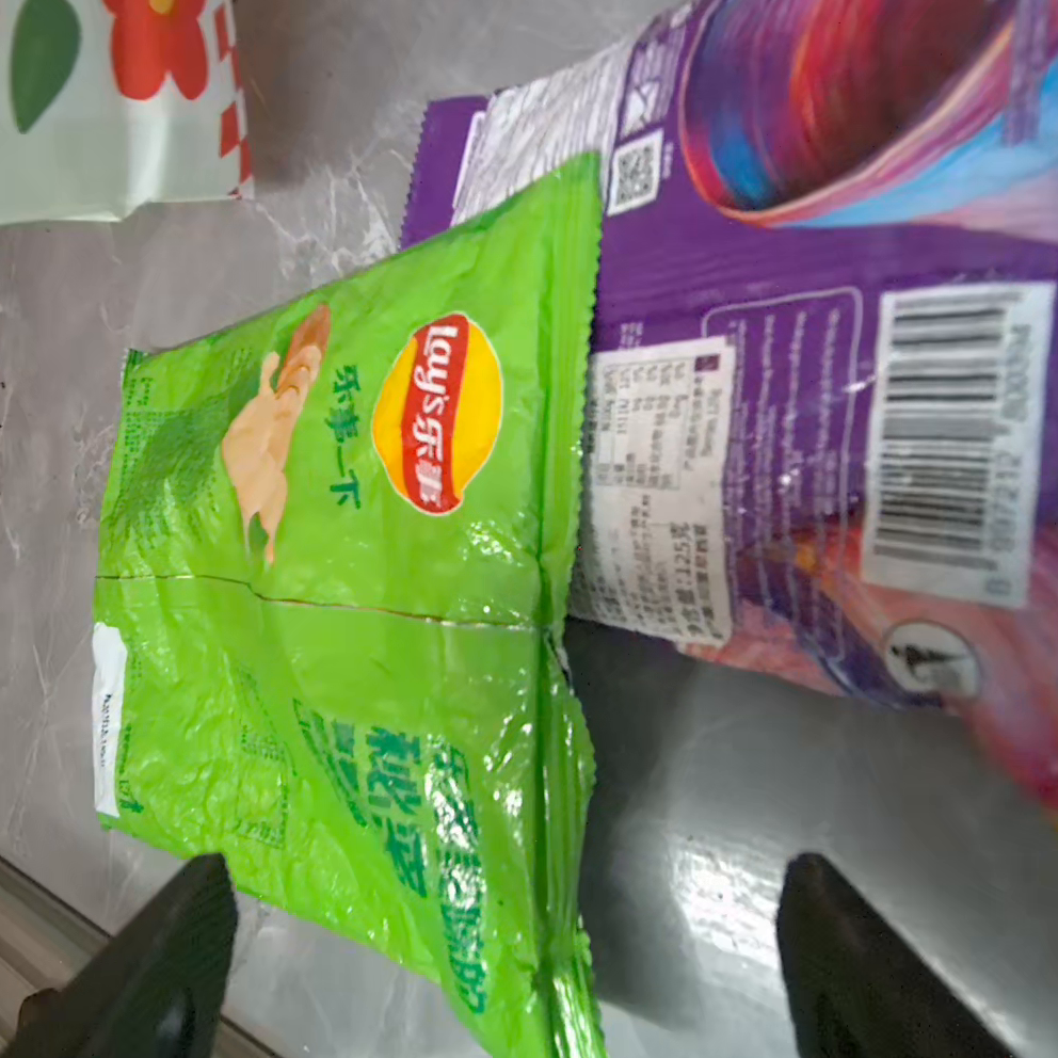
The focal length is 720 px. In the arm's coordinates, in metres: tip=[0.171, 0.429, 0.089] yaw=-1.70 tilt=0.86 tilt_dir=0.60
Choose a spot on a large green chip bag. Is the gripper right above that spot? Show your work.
Large green chip bag: pixel (347, 582)
Going straight down, the gripper lands at: (709, 772)
Error right in the image: about -0.072 m
Error up in the image: about 0.038 m
Image right, in the arm's axes = (cos(yaw), sin(yaw)) = (cos(-1.70), sin(-1.70)) = (-0.129, -0.992)
Image up, in the arm's axes = (-sin(yaw), cos(yaw)) = (0.992, -0.129)
Move = error right * image right + error up * image up = -0.072 * (-0.129, -0.992) + 0.038 * (0.992, -0.129) = (0.047, 0.067) m
Target = tip + move = (0.171, 0.429) + (0.047, 0.067) = (0.218, 0.496) m
Distance to move = sqrt(0.047^2 + 0.067^2) = 0.082 m
Lined up (within 0.02 m)? 0.082 >= 0.02, so no
